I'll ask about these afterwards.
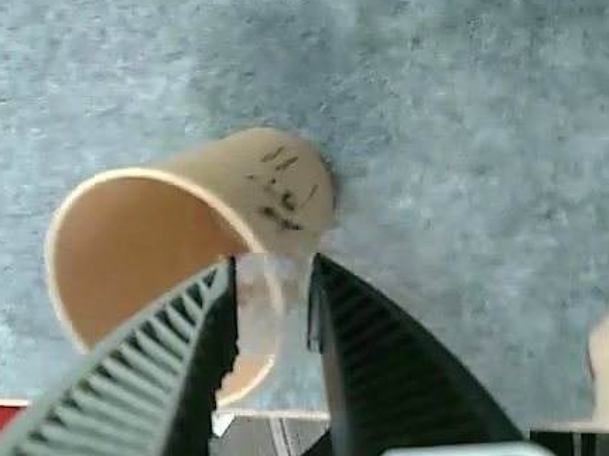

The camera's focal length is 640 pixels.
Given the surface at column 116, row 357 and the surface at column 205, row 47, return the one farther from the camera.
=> The surface at column 205, row 47.
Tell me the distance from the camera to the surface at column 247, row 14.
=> 21.5 centimetres.
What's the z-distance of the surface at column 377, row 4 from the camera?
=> 20.3 centimetres.
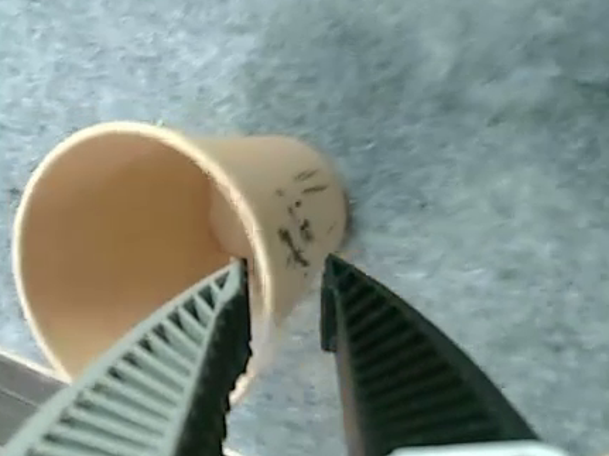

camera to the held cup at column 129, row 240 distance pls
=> 19.2 centimetres.
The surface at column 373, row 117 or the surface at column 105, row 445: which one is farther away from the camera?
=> The surface at column 373, row 117.
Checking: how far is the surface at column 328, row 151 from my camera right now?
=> 20.4 centimetres.
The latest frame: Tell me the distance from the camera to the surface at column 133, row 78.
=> 21.6 centimetres.
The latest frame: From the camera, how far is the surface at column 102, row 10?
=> 21.3 centimetres.
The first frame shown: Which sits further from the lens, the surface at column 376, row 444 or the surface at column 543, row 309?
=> The surface at column 543, row 309.
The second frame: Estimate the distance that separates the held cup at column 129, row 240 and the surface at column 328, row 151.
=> 6.8 centimetres.
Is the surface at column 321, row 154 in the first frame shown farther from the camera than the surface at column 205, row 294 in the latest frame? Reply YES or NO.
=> YES.
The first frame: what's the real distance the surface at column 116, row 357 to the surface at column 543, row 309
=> 17.1 centimetres.
